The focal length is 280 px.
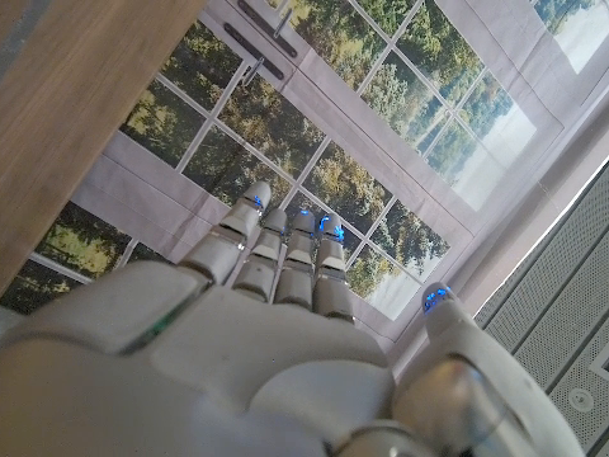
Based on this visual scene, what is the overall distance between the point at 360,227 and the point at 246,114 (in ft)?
1.05

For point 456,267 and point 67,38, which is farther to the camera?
point 456,267

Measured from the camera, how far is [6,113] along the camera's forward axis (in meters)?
0.34

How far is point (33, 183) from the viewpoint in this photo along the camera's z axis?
1.473 ft

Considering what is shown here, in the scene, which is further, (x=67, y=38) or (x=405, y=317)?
(x=405, y=317)

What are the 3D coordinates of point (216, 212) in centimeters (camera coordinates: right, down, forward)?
(-17.2, -2.9, 60.3)

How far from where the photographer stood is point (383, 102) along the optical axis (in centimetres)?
58.8

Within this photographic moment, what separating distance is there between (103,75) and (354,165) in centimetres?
42.4

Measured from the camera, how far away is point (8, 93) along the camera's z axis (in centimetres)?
32.7

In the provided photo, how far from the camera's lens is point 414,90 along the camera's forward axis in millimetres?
587

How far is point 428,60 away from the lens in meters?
0.58

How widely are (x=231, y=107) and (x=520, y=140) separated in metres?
0.66

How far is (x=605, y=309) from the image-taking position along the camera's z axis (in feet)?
3.17

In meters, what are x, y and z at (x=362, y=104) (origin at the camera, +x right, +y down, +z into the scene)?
(0.123, -0.237, 0.586)

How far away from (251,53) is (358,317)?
0.57 metres

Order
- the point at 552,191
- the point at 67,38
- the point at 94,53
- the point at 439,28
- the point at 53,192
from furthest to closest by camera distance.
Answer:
the point at 552,191
the point at 439,28
the point at 53,192
the point at 94,53
the point at 67,38

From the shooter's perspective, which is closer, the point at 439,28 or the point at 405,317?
the point at 439,28

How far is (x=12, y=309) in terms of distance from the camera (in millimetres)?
595

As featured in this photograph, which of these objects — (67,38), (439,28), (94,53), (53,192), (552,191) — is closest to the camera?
(67,38)

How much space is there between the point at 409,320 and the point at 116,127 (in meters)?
0.72

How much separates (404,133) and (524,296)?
115.1 cm

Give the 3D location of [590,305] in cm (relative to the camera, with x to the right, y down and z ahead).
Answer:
(117.3, 29.0, 100.9)

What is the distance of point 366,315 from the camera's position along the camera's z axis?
27.11 inches
